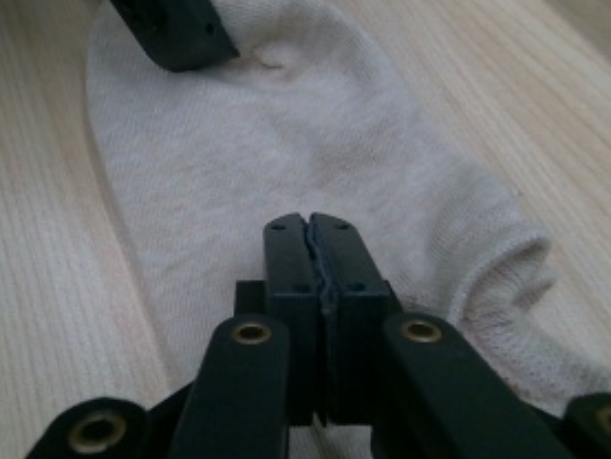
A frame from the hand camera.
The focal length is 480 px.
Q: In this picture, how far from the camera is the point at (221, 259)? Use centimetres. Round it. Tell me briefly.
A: The depth of the point at (221, 259) is 11 centimetres.
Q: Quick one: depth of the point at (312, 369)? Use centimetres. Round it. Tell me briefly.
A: The point at (312, 369) sits 7 centimetres from the camera.
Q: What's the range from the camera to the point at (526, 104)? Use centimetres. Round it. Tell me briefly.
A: The range from the camera to the point at (526, 104) is 14 centimetres.
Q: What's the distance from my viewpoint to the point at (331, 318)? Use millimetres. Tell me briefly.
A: The point at (331, 318) has a depth from the camera of 69 millimetres.
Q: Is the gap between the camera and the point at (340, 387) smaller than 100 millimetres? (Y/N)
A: Y
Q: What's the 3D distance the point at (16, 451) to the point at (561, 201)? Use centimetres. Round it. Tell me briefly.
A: Measured in 3D, the distance from the point at (16, 451) to the point at (561, 201) is 14 centimetres.
